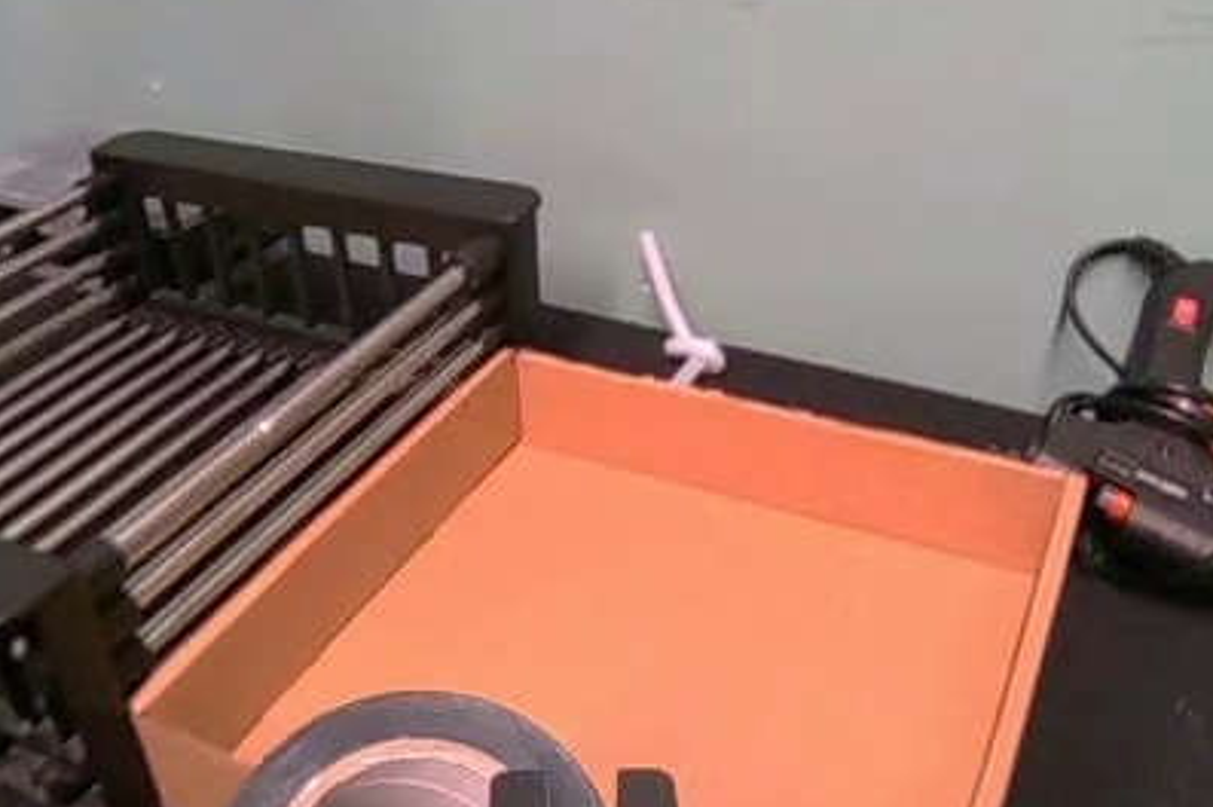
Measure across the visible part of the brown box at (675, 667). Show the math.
True size: about 20.0 cm
Edges: (279, 554), (1011, 763)
Size in pixels = sqrt((1011 - 279)^2 + (763 - 554)^2) = 761 px
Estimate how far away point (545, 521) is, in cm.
42.0
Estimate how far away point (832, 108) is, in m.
0.450
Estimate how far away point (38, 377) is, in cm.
49.8
